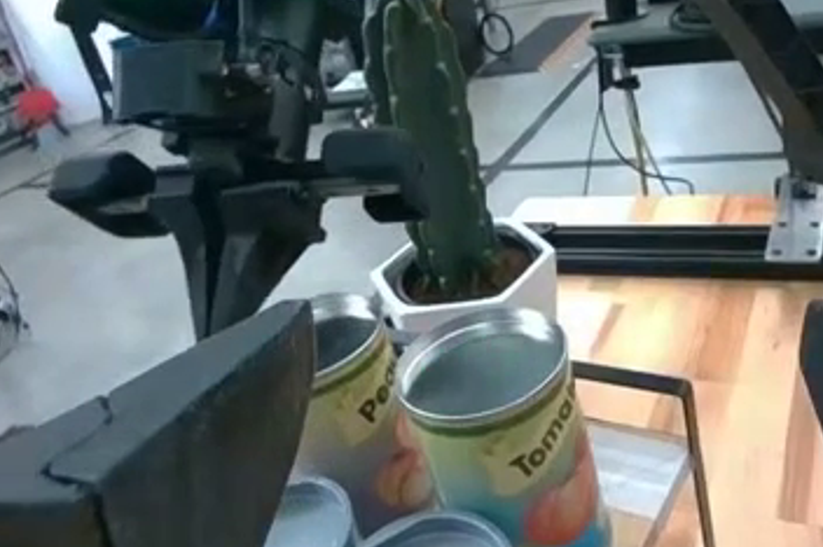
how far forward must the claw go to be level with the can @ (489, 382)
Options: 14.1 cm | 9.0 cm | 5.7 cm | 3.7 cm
14.1 cm
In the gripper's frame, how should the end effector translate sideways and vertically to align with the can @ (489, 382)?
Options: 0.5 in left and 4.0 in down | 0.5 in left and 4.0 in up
0.5 in left and 4.0 in down
